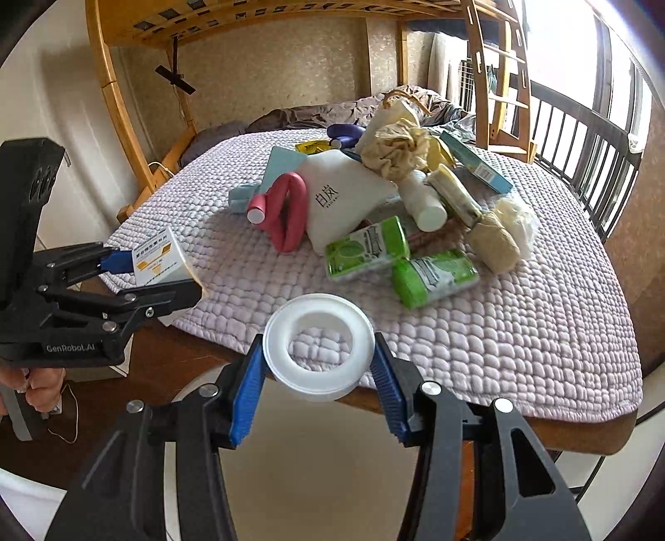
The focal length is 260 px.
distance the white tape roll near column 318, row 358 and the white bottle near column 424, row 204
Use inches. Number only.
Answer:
5.5
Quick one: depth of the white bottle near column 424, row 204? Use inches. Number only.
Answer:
7.3
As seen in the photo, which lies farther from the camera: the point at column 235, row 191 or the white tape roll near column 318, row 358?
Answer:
point at column 235, row 191
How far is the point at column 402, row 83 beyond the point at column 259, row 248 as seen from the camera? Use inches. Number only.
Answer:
63.2
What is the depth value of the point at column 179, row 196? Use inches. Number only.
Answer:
14.2
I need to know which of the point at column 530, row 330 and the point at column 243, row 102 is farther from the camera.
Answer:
point at column 243, row 102
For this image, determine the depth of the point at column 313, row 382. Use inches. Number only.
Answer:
4.2
